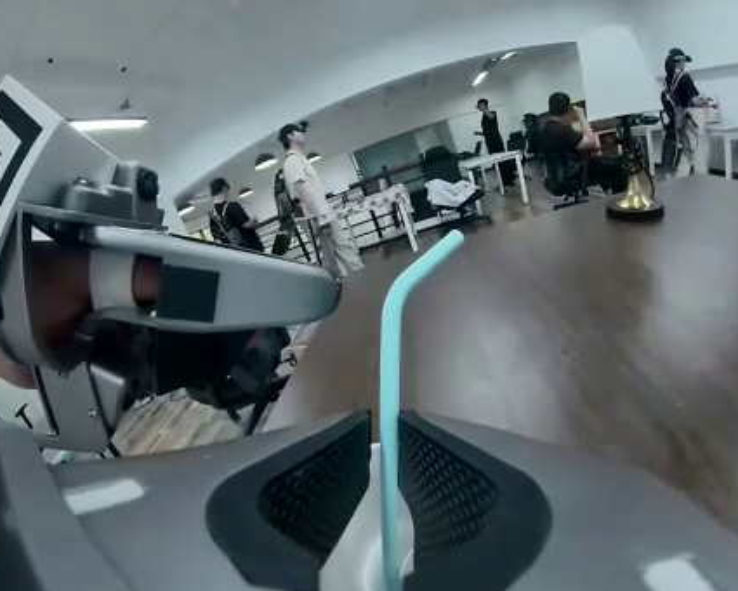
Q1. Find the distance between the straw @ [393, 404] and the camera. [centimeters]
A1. 10.8 cm.

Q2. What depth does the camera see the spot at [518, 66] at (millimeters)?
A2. 3111 mm.

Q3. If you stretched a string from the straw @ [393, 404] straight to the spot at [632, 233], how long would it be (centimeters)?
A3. 51.5 cm.

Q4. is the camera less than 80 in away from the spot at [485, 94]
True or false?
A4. False.

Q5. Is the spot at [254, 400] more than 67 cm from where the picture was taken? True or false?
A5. True.

